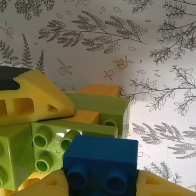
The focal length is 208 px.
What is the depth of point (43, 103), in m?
0.115
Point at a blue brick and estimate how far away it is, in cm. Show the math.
Pixel: (103, 176)
Edges: (66, 177), (135, 182)
Size in pixels = sqrt((135 - 66)**2 + (182 - 177)**2) = 69 px
True size ~ 2.8 cm
Depth = focal length * true size / size in pixels = 208 * 2.8 / 69 = 8.4 cm
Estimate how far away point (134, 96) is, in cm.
20.4
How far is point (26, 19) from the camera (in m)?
0.215
